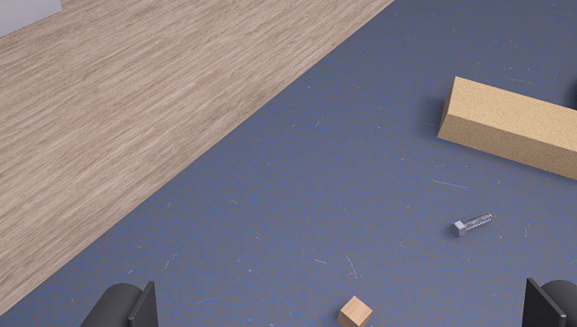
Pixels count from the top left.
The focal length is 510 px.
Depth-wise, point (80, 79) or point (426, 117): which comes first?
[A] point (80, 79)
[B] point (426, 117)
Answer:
B
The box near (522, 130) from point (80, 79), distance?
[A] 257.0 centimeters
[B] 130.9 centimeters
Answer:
B
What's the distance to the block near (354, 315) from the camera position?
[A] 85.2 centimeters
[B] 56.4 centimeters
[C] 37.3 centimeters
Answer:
C
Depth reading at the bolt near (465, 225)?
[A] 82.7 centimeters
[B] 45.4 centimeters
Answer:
B
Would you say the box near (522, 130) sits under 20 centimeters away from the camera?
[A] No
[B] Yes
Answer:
A
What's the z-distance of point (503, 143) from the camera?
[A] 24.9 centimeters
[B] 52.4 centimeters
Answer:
B
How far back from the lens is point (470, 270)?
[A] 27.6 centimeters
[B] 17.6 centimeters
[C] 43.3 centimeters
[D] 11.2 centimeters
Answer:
C
